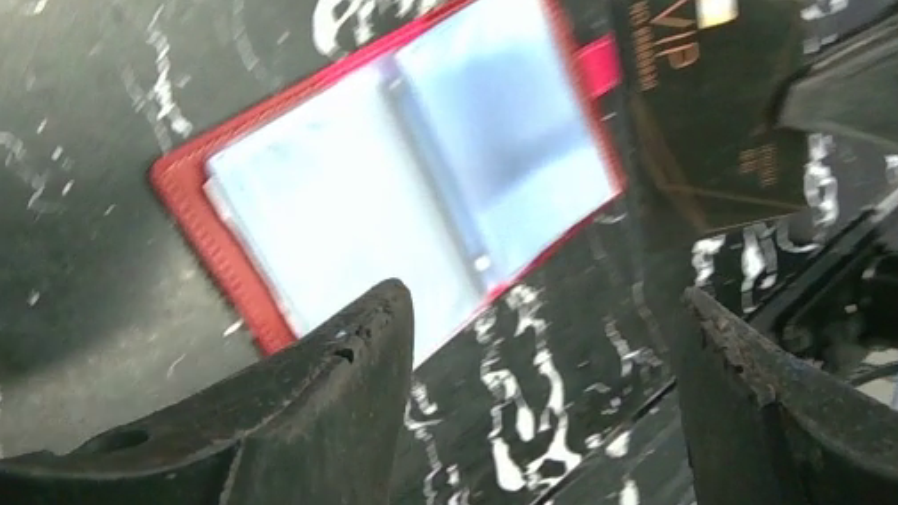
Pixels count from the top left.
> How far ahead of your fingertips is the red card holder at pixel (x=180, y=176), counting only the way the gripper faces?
~0.061 m
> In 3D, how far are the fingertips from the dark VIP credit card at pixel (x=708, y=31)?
~0.100 m
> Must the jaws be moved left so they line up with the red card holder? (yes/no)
yes
